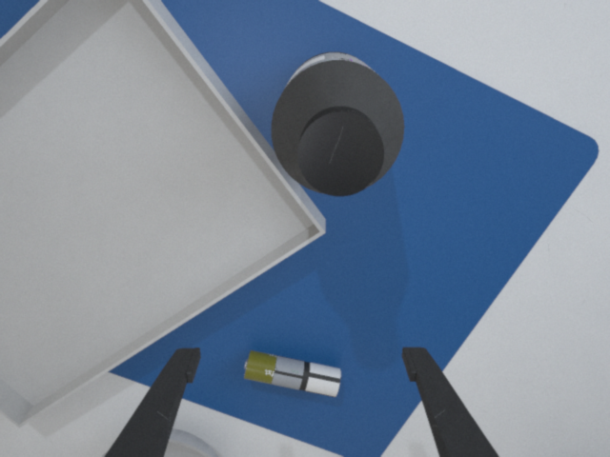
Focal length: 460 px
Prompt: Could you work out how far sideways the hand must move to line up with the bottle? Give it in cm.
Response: right: 1.3

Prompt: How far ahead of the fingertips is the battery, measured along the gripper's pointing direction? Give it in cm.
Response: 11.3

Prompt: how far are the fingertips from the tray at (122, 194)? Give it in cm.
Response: 17.7

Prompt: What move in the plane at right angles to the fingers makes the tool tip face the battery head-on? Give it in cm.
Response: left: 0.6, then down: 10.3

